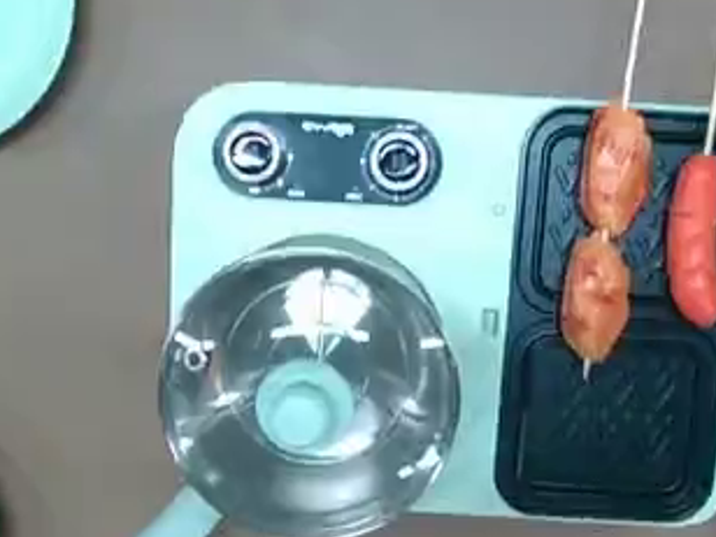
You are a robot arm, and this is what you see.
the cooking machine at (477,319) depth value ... 55.1 cm
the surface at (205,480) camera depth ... 46.7 cm
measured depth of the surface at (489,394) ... 55.6 cm
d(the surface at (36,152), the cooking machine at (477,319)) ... 31.0 cm
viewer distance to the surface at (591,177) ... 52.8 cm
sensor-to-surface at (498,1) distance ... 58.6 cm
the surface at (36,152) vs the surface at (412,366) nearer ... the surface at (412,366)
